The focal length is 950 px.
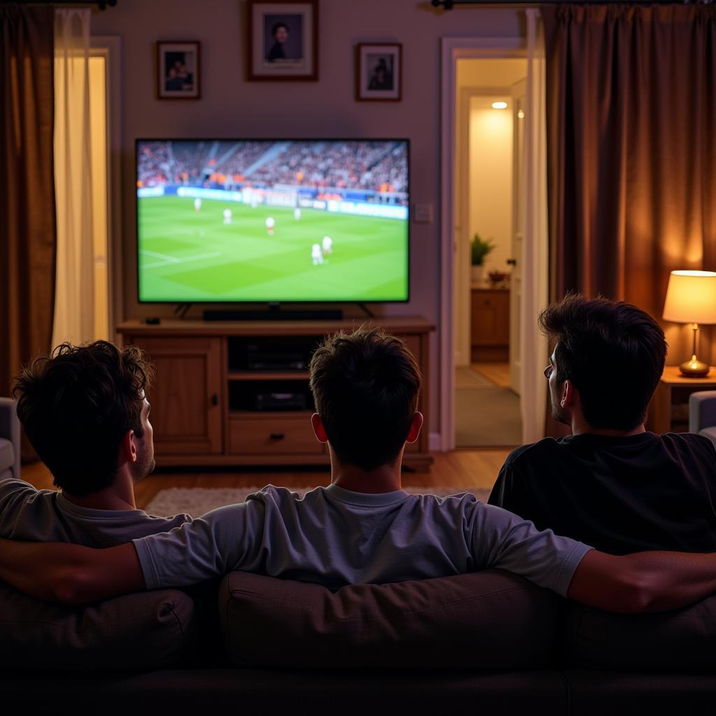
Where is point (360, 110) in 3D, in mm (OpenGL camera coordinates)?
(13, 1343, -5129)

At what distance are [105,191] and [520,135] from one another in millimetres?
3073

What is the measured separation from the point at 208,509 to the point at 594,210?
2.59 metres

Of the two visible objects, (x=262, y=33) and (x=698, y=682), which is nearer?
(x=698, y=682)

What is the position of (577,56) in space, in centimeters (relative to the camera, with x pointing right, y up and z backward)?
(115, 157, -493)

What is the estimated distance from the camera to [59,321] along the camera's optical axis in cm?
526

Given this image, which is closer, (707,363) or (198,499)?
(198,499)

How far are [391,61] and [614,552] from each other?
13.7ft

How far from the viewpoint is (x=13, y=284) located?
5.01 m

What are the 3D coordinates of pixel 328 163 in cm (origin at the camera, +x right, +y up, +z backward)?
(-15, 103, -501)

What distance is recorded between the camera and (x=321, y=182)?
198 inches

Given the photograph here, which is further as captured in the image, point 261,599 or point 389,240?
point 389,240

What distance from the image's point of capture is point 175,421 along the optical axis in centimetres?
480

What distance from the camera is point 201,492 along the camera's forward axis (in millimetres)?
4402

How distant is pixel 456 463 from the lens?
5.03 metres

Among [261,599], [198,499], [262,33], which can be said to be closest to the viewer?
[261,599]

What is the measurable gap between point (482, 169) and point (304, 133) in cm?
407

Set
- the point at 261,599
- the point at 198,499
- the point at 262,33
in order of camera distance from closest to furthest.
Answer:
the point at 261,599 < the point at 198,499 < the point at 262,33

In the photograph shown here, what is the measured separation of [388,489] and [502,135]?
314 inches

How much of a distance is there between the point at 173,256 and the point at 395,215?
1.20 meters

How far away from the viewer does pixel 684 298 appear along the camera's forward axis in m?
4.84

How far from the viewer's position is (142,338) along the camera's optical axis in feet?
15.6

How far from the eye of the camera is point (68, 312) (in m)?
5.23
